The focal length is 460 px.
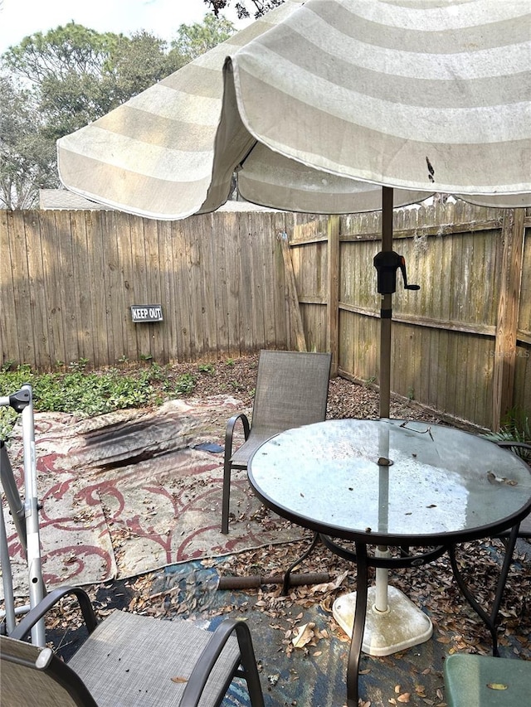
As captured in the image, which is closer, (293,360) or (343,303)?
(293,360)

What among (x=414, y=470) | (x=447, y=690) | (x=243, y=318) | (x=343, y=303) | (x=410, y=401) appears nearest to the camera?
(x=447, y=690)

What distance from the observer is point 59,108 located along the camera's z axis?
63.9ft

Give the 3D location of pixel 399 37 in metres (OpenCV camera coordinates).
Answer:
(0.33, -0.77, 1.11)

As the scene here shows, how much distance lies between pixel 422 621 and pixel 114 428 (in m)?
3.17

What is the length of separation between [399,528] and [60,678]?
929mm

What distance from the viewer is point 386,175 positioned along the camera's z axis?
92cm

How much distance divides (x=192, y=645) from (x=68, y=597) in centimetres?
116

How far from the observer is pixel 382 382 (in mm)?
1982

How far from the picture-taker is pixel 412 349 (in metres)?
4.40

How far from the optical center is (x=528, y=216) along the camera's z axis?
3.00 m

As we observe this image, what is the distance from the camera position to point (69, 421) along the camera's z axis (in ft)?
14.5

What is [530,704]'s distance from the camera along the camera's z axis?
3.33 feet

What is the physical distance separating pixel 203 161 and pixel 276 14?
2.31 feet

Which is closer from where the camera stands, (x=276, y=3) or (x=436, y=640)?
(x=436, y=640)

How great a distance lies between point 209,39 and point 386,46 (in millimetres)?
23908

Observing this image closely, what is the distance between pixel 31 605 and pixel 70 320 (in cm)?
495

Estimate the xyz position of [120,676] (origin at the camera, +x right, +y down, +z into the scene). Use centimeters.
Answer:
(-37, 84, 118)

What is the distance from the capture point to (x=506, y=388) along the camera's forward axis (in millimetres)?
3270

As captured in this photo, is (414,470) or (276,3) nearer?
(414,470)

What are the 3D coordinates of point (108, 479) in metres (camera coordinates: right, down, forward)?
(-1.12, 0.89, 3.25)

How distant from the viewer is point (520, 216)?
10.00ft

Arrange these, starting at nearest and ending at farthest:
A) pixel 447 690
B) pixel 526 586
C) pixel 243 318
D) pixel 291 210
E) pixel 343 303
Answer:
1. pixel 447 690
2. pixel 526 586
3. pixel 291 210
4. pixel 343 303
5. pixel 243 318
